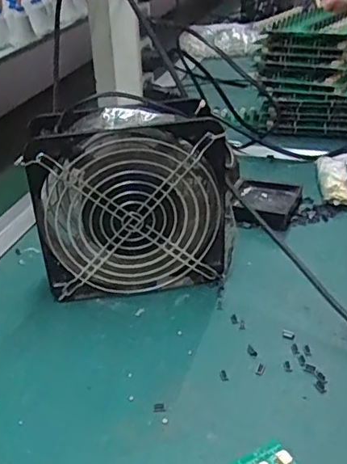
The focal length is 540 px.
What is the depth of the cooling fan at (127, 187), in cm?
45.2
